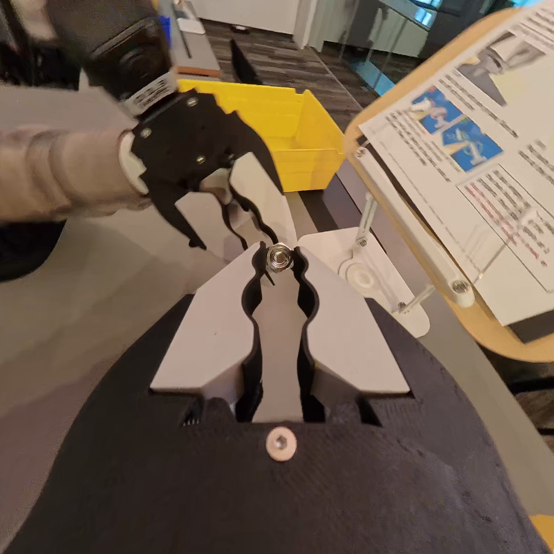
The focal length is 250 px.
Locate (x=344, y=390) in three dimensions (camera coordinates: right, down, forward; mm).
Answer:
(17, 30, 65)

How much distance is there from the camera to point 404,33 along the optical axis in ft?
13.784

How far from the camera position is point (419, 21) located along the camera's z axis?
10.581ft

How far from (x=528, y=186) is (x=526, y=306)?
11.2 cm

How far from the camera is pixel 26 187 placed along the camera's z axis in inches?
9.90

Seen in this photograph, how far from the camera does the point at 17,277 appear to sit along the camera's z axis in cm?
31.3

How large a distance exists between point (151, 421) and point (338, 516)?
0.042m

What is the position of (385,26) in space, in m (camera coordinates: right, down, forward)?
(1.831, -4.232, 4.120)

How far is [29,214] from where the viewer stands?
0.276 m

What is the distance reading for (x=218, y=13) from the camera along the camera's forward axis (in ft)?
12.472

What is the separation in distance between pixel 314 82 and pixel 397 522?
179.62 inches

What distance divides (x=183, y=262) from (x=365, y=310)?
0.335m

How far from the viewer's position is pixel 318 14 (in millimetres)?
3946

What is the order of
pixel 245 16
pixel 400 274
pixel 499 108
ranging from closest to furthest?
1. pixel 499 108
2. pixel 400 274
3. pixel 245 16

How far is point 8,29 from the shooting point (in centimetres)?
120.2

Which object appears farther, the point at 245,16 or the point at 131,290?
the point at 245,16

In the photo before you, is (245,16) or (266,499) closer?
(266,499)

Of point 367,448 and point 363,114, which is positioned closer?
point 367,448

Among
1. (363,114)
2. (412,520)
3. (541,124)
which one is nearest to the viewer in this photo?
(412,520)

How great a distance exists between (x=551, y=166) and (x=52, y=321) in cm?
53.9

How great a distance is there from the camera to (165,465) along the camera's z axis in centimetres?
4.7

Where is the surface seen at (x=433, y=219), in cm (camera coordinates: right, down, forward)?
(16.3, -6.0, 25.7)

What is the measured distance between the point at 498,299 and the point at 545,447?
310 mm
